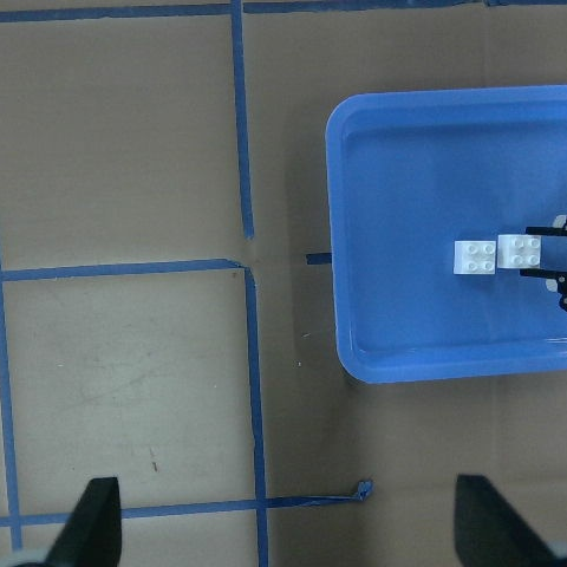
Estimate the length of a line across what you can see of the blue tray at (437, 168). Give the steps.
True span ≈ 26.1 cm
Edges: (473, 90), (485, 374)
Apparent span = √((485 - 473)² + (374 - 90)²) = 284 px
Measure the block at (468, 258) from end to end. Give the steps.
True span ≈ 3.6 cm
Edges: (454, 258), (494, 258)
Apparent span = 494 - 454 = 40 px
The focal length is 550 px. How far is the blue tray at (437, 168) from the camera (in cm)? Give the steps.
Depth = focal length · true span / apparent span = 550 · 26.1 / 284 = 50.5 cm
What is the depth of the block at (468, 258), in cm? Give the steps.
Depth = focal length · true span / apparent span = 550 · 3.6 / 40 = 49.5 cm
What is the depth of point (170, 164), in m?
0.522
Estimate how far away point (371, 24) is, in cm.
52.3
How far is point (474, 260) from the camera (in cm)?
51.9
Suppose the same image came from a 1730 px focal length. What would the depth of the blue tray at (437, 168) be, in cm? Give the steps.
Depth = focal length · true span / apparent span = 1730 · 26.1 / 284 = 159.0 cm
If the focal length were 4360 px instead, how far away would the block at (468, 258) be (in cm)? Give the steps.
Depth = focal length · true span / apparent span = 4360 · 3.6 / 40 = 392.4 cm
